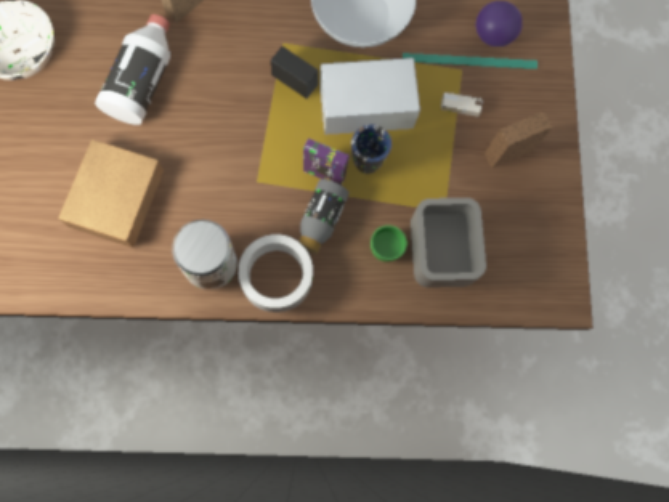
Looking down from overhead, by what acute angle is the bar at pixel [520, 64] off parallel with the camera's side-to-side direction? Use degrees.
about 3 deg
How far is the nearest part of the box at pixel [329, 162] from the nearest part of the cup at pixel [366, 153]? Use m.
about 0.013 m
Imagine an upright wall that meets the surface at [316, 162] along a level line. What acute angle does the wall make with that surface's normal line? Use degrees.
about 89 deg
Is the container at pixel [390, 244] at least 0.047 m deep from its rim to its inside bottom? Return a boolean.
false
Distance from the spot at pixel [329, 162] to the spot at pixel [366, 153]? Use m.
about 0.106 m
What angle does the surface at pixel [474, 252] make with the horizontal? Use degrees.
about 82 deg
